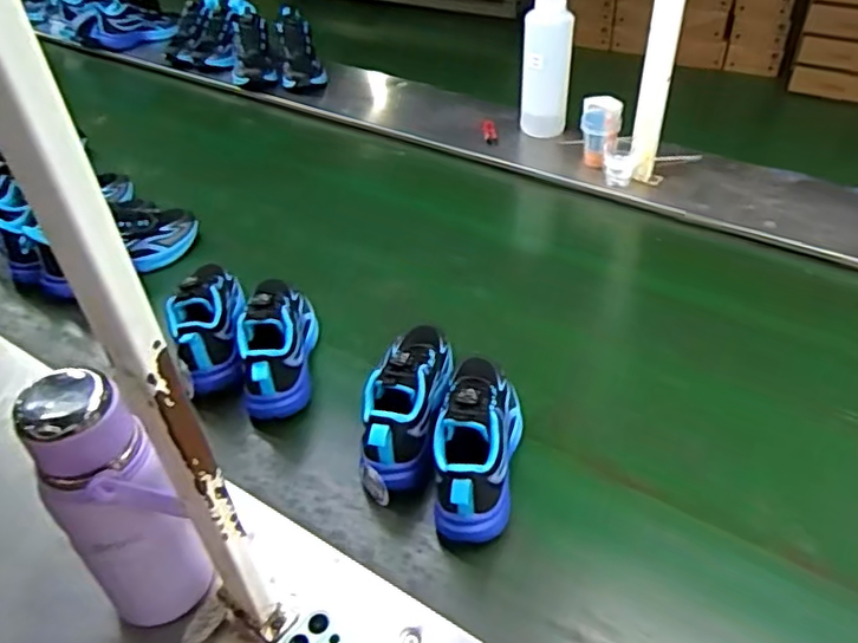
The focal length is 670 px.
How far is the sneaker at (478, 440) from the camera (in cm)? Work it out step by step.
Opposite edges: (488, 360), (459, 544)
True size parallel to the image plane ~ 20.2 cm
Size in pixels = sqrt((488 - 459)**2 + (544 - 360)**2) = 186 px
Distance from the camera = focal length * true size / size in pixels = 670 * 20.2 / 186 = 72.8 cm
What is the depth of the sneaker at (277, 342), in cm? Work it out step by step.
Opposite edges: (282, 280), (264, 422)
True size parallel to the image plane ~ 18.5 cm
Size in pixels = sqrt((282 - 264)**2 + (422 - 280)**2) = 143 px
Distance from the camera = focal length * true size / size in pixels = 670 * 18.5 / 143 = 86.7 cm
